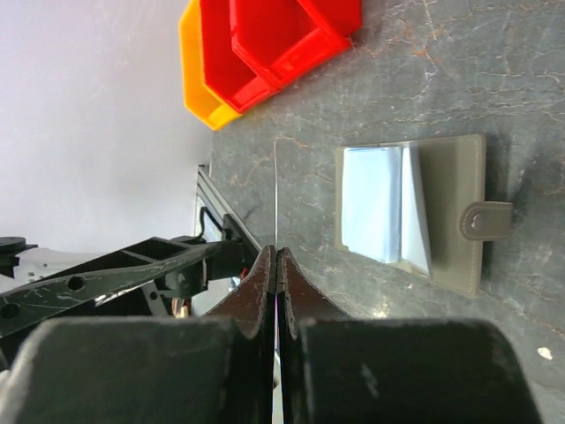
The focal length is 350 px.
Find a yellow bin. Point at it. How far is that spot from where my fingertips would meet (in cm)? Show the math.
Where the fingertips would meet: at (276, 254), depth ~ 14.9 cm
Yellow bin: at (203, 102), depth ~ 58.1 cm
Ahead = object depth - fingertip depth = 58.1 - 14.9 = 43.2 cm
Right of the fingertips ~ -12.8 cm
Down from the fingertips ~ -20.5 cm
Straight-line distance = sqrt(ahead**2 + right**2 + down**2) = sqrt(43.2**2 + (-12.8)**2 + (-20.5)**2) = 49.5 cm
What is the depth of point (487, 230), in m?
0.19
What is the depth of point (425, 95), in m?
0.26
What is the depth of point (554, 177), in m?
0.19
